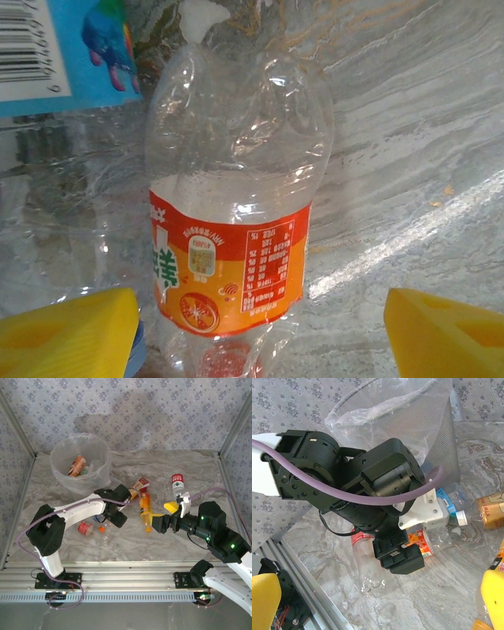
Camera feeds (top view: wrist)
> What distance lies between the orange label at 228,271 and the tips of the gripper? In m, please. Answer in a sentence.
Distance from the claw tips to the orange label at 228,271 is estimated at 0.014 metres.
